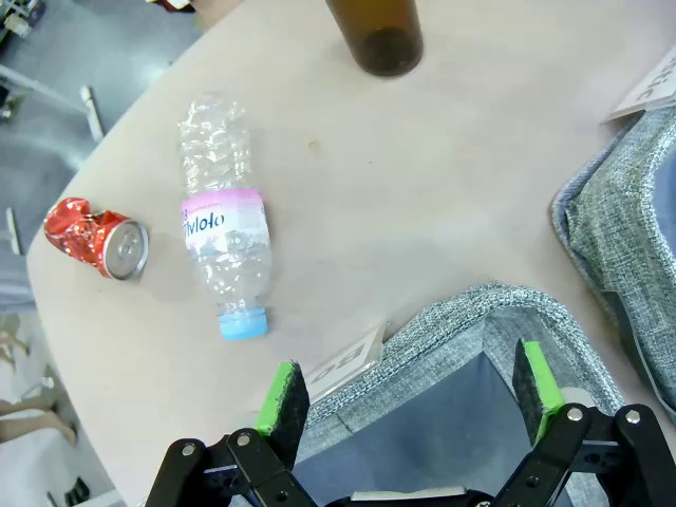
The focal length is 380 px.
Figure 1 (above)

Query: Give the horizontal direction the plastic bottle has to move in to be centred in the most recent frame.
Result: Right
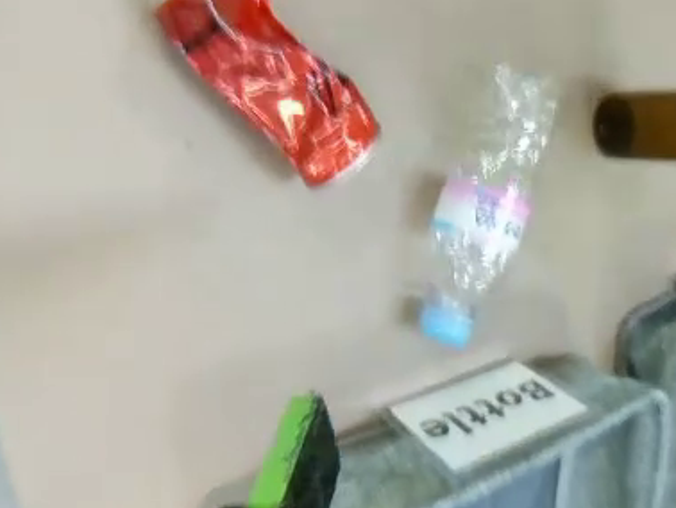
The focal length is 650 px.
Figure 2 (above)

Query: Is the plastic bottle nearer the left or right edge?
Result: Right
